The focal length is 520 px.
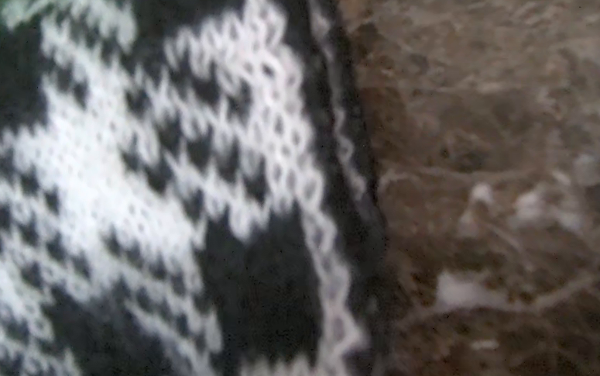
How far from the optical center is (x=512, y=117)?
0.10 meters

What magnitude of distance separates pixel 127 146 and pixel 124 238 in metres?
0.01

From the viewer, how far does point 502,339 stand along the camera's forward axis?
101 mm

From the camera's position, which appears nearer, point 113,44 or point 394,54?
point 113,44

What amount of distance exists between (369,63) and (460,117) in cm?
2.0

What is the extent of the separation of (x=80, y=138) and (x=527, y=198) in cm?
7.7

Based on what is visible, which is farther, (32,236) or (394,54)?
(394,54)

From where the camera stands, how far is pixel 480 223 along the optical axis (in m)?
0.10

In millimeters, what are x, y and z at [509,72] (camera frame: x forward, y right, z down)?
(97, 39, -20)

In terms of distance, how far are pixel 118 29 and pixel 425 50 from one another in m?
0.06

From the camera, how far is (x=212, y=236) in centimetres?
7.4

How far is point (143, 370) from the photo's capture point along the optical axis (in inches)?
3.15

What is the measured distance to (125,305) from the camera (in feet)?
0.26

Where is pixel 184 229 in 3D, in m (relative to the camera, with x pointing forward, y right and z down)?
(0.074, -0.016, 0.005)

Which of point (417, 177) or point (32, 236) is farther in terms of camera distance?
point (417, 177)

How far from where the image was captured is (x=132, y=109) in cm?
7.3

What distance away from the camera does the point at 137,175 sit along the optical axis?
7.4 centimetres

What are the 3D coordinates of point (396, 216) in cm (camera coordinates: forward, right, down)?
(10.6, 1.9, 0.5)

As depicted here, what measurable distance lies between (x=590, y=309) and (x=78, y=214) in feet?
0.28

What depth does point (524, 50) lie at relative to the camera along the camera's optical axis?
0.316ft

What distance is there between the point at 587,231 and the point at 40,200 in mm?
90
